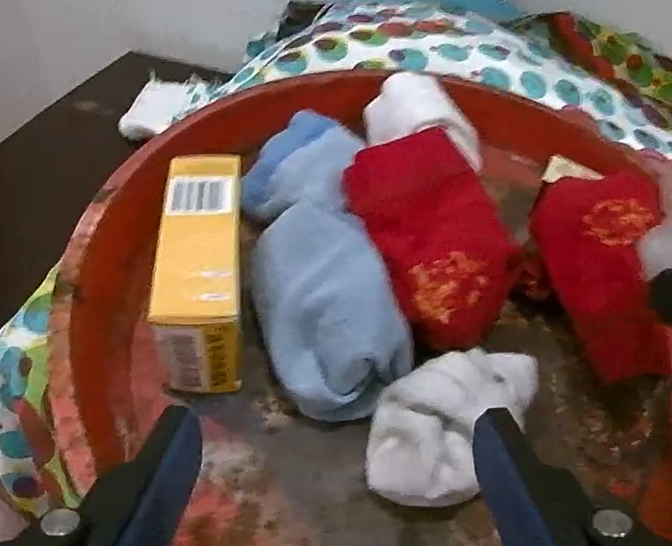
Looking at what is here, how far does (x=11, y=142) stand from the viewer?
545 mm

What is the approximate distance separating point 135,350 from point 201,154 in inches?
4.45

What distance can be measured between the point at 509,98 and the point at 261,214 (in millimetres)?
175

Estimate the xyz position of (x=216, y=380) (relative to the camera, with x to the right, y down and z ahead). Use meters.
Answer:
(-0.046, 0.041, 0.202)

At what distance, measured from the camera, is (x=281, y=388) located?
0.703ft

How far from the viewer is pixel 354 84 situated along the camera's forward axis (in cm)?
31.1

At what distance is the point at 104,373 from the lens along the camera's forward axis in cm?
20.0

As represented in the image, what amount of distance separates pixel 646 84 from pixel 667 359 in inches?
13.22

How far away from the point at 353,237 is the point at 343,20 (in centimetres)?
29.7

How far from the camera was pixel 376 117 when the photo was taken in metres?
0.29

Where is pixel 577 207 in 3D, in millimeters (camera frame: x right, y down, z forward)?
(112, -30, 231)

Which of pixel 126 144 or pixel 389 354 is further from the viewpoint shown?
pixel 126 144

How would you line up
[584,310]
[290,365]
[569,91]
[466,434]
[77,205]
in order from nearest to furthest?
[466,434]
[290,365]
[584,310]
[569,91]
[77,205]

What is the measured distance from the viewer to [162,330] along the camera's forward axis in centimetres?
17.5

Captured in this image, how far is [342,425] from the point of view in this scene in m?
0.20

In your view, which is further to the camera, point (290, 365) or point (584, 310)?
point (584, 310)

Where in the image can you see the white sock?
[434, 437]

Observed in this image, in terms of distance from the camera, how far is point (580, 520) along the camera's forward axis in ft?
0.24
